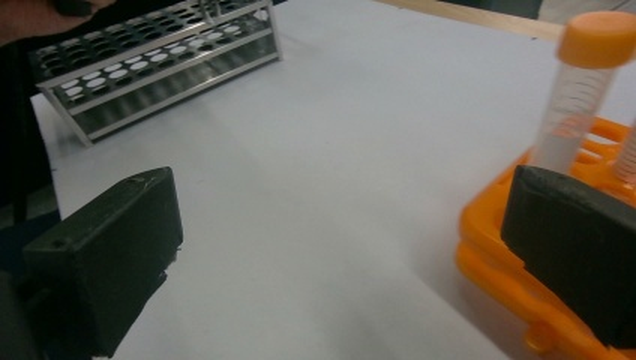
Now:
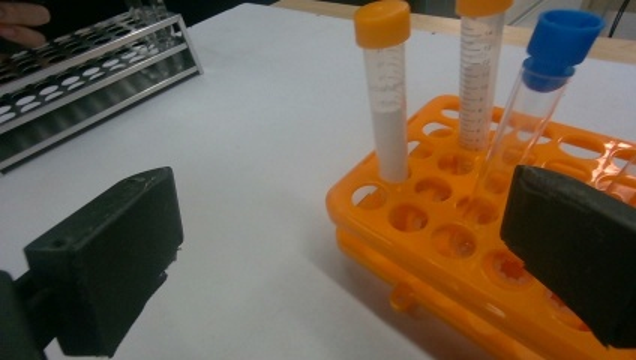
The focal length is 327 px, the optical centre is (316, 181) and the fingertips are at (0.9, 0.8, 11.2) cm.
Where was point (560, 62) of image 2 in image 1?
out of view
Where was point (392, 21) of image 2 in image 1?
[618, 41]
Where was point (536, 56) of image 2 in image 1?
out of view
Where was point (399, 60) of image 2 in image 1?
[599, 82]
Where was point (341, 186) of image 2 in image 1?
[477, 205]
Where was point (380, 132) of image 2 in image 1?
[547, 156]
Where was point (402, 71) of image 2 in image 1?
[599, 95]
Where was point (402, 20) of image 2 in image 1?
[630, 41]
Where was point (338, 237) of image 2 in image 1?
[458, 256]
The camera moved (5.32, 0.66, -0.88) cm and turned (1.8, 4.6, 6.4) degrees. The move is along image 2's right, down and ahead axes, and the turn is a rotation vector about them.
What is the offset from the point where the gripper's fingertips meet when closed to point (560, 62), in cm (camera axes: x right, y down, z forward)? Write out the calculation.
In image 1: out of view, so can't triangulate
Estimated depth ≈ 9.3 cm
Right of the camera = (x − centre x) × depth / focal length = (560 − 316) × 9.3 / 327 = 6.9 cm
Down from the camera = (y − centre y) × depth / focal length = (62 − 181) × 9.3 / 327 = -3.4 cm
Offset = (right, down, depth) − fingertips = (6.9, -3.4, 9.3) − (0.9, 0.8, 11.2) = (6.0, -4.2, -1.9) cm
Between the fingers? no
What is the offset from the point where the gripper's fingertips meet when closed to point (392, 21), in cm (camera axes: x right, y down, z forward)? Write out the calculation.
In image 1: (618, 41)
Lens distortion: small
Corrected for the turn = (618, 41) rotated by (-1.8, -4.6, -6.4) degrees = (554, 33)
Shift in x = 554 − 392 = 162 px
Pixels from centre = 554 − 316 = 238 px
Depth = (focal length × move right − pixels from centre × move ahead) / shift = (327 × 5.32 − 238 × (-0.88)) / 162 = (1739.64 − (-209.44)) / 162 = 1949.08 / 162 = 12.0 cm
Right of the camera = (x − centre x) × depth / focal length = (392 − 316) × 12.0 / 327 = 2.8 cm
Down from the camera = (y − centre y) × depth / focal length = (21 − 181) × 12.0 / 327 = -5.9 cm
Offset = (right, down, depth) − fingertips = (2.8, -5.9, 12.0) − (0.9, 0.8, 11.2) = (1.9, -6.7, 0.8) cm
Between the fingers? no
